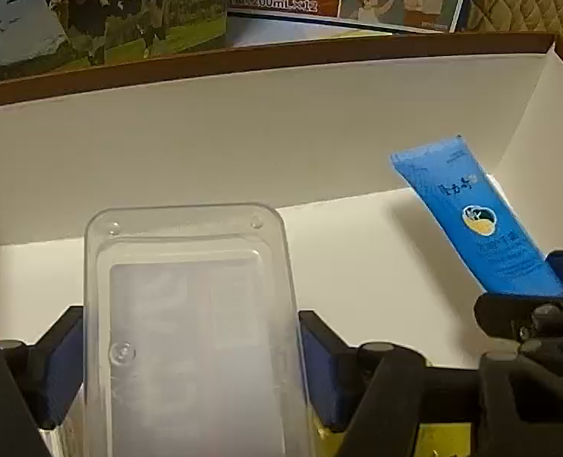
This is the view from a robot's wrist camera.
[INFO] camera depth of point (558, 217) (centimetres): 29.9
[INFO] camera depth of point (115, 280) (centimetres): 13.1
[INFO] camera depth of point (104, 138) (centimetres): 24.6
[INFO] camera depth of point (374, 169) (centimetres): 31.8
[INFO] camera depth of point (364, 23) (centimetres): 43.4
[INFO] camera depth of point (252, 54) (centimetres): 23.6
